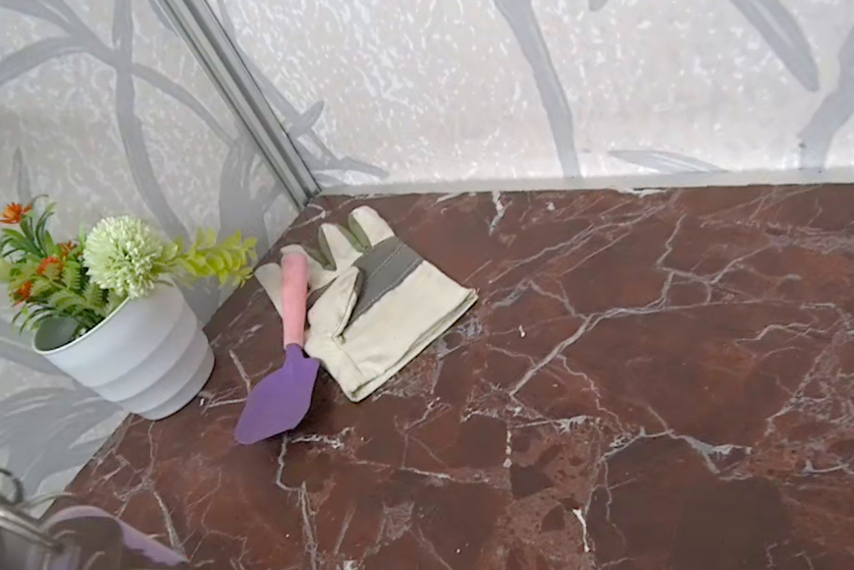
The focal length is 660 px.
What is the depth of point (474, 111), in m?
0.643
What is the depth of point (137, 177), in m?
0.734
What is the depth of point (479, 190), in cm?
65.7
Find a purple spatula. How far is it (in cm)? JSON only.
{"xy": [284, 392], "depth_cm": 56.6}
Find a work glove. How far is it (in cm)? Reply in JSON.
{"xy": [389, 303], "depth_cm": 59.3}
